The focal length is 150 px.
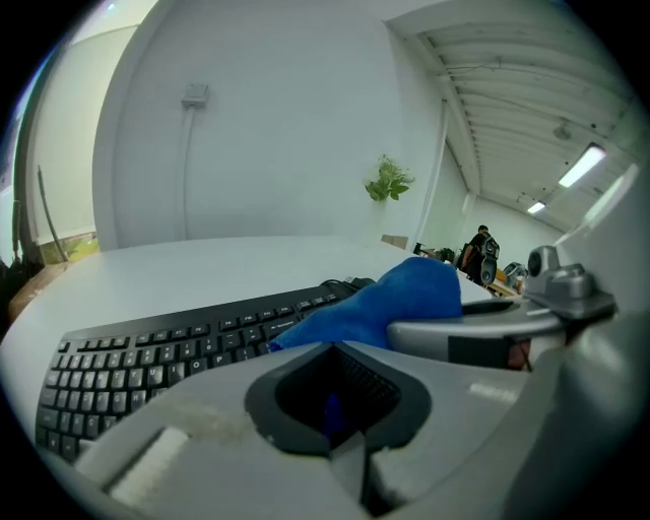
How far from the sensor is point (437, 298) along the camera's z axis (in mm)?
93

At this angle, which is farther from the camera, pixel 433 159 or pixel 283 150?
pixel 433 159

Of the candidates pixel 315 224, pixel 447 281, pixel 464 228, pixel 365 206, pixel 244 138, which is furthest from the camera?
pixel 464 228

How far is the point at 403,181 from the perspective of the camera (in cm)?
41.0

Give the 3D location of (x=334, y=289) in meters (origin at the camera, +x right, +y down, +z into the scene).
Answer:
(0.008, 0.037, 0.205)

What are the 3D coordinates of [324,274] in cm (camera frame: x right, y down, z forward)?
(-0.9, 2.4, 31.3)

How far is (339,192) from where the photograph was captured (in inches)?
29.74

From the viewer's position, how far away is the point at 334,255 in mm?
429

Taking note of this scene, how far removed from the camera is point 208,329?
111mm

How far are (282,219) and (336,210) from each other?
0.977 ft

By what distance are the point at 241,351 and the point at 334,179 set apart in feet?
2.572

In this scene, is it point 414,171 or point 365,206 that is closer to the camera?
point 365,206

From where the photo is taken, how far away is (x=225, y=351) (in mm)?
100

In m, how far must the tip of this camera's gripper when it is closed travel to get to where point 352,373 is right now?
0.035

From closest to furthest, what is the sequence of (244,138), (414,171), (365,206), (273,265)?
(273,265)
(244,138)
(365,206)
(414,171)

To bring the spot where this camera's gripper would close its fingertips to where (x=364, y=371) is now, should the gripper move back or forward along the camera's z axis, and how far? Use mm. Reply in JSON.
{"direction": "back", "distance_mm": 42}

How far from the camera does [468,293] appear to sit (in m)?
0.353

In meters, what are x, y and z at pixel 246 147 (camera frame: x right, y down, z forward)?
(-0.305, -0.426, 0.446)

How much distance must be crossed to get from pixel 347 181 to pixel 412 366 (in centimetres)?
84.8

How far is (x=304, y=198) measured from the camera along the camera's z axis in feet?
2.176

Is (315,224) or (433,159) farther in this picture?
(433,159)

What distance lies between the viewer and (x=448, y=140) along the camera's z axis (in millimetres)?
1548

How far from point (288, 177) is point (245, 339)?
64.2 centimetres

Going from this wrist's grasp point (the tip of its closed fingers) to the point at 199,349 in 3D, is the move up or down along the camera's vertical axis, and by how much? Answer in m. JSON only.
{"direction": "down", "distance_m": 0.019}

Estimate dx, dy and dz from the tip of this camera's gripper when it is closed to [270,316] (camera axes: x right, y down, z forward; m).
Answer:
(-0.067, 0.000, 0.034)

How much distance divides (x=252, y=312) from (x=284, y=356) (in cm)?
8.4

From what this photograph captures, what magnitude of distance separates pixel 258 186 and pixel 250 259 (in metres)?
0.378
